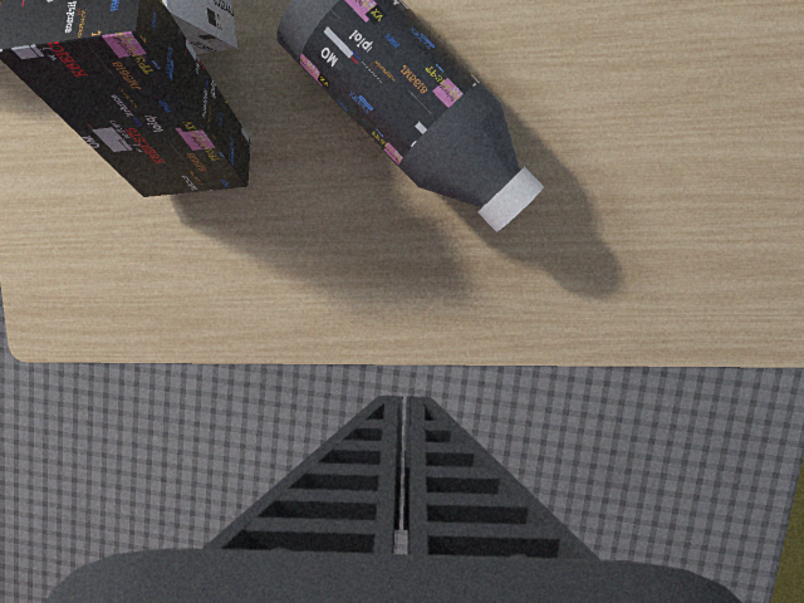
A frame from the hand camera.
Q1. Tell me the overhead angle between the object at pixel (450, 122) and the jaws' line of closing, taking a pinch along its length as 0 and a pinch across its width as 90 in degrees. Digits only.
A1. 44

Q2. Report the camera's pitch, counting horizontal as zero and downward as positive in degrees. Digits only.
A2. 78

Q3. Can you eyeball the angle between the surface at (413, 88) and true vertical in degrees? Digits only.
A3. 83

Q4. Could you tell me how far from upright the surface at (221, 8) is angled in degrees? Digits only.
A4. 0

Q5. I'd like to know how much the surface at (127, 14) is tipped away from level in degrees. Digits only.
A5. 30

